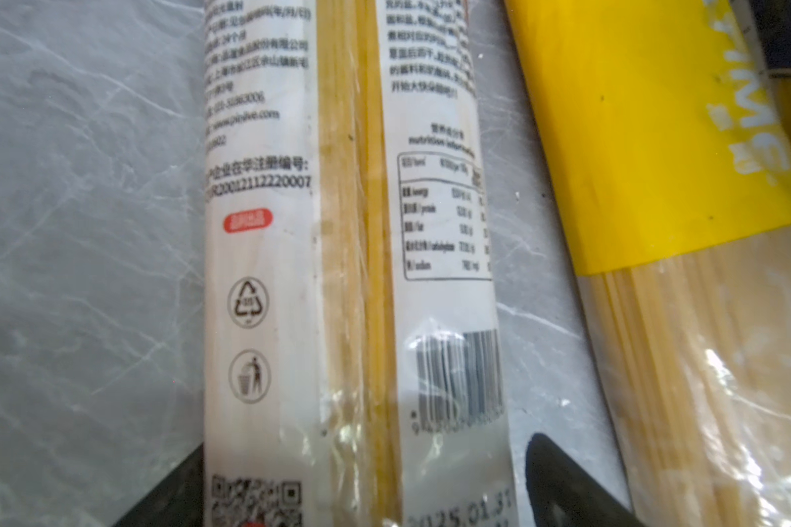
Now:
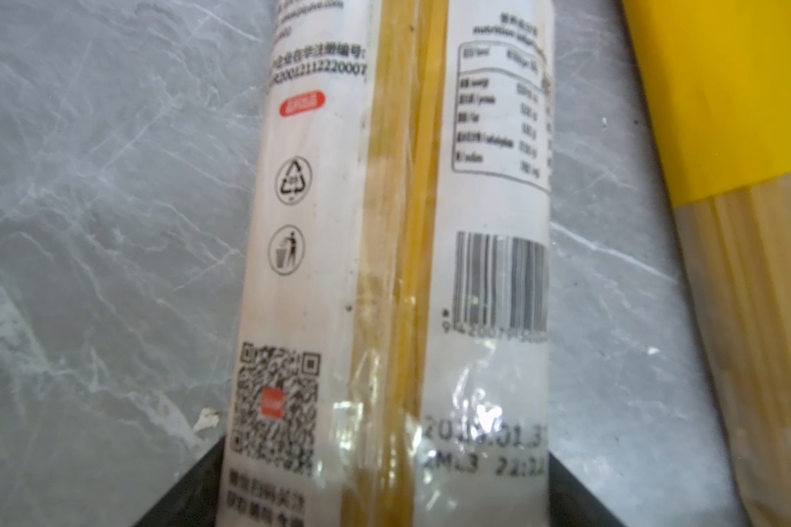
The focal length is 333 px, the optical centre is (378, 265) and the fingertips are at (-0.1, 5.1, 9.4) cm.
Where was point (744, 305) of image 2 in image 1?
[630, 365]
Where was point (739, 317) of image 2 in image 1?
[628, 375]
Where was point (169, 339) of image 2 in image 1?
[89, 449]
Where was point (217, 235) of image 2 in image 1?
[140, 329]
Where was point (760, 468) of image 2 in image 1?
[649, 500]
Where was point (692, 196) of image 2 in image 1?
[589, 270]
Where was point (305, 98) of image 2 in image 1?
[251, 215]
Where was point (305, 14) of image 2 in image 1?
[239, 123]
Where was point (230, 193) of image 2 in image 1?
[153, 282]
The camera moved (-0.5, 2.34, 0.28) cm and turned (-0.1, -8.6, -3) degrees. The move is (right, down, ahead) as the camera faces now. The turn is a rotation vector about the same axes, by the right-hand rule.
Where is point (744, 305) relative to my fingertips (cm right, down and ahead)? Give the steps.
Same point in image 1: (630, 365)
Lens distortion: small
Without the rotation = (630, 365) rotated by (0.1, 8.6, 3) degrees = (712, 395)
Shift in y = 395 - 305 = 90 px
Pixels from centre = 395 - 265 = 130 px
Depth = (focal length · move down - pixels from centre · move ahead) / shift = (333 · 2.34 - 130 · 0.28) / 90 = (779.22 - 36.4) / 90 = 742.82 / 90 = 8.3 cm
Right of the camera = (x - centre x) · depth / focal length = (744 - 378) · 8.3 / 333 = 9.1 cm
Down from the camera = (y - centre y) · depth / focal length = (305 - 265) · 8.3 / 333 = 1.0 cm
Offset = (right, down, depth) - fingertips = (9.1, 1.0, 8.3) - (-0.1, 5.1, 9.4) = (9.2, -4.1, -1.1) cm
Between the fingers? no
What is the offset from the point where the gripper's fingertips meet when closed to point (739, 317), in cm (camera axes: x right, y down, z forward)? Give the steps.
Same point in image 1: (628, 375)
Lens distortion: small
Without the rotation = (628, 375) rotated by (0.1, 8.6, 3) degrees = (709, 406)
Shift in y = 406 - 317 = 89 px
Pixels from centre = 406 - 265 = 141 px
Depth = (focal length · move down - pixels from centre · move ahead) / shift = (333 · 2.34 - 141 · 0.28) / 89 = (779.22 - 39.48) / 89 = 739.74 / 89 = 8.3 cm
Right of the camera = (x - centre x) · depth / focal length = (739 - 378) · 8.3 / 333 = 9.0 cm
Down from the camera = (y - centre y) · depth / focal length = (317 - 265) · 8.3 / 333 = 1.3 cm
Offset = (right, down, depth) - fingertips = (9.0, 1.3, 8.3) - (-0.1, 5.1, 9.4) = (9.1, -3.8, -1.1) cm
Between the fingers? no
